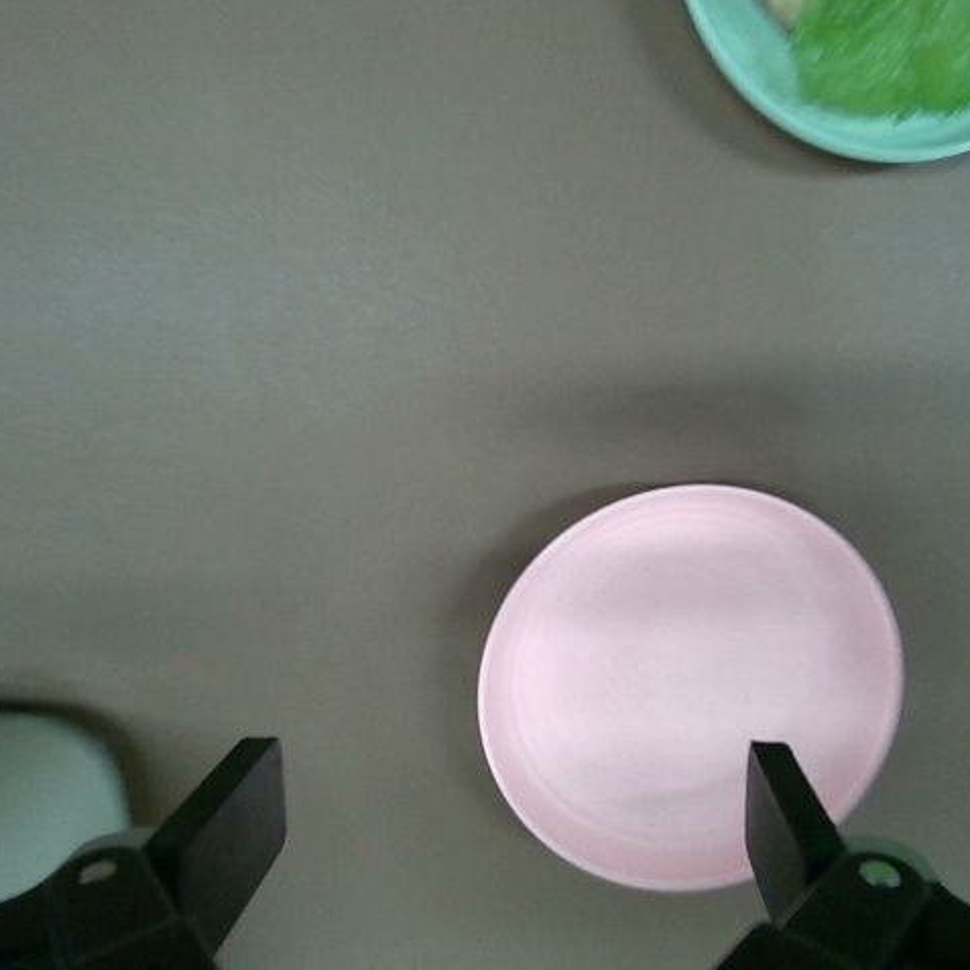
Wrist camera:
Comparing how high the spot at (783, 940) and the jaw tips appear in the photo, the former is lower.
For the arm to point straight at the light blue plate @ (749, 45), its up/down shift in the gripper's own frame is 0.232 meters up.
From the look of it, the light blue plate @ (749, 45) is 0.325 meters from the camera.
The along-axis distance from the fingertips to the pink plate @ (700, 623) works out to 0.216 meters.
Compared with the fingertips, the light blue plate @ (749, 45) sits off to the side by 0.087 meters right.
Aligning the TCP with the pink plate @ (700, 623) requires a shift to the right.
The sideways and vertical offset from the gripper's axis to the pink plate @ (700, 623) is 0.076 meters right and 0.021 meters down.
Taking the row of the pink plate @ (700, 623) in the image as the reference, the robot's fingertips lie below it.
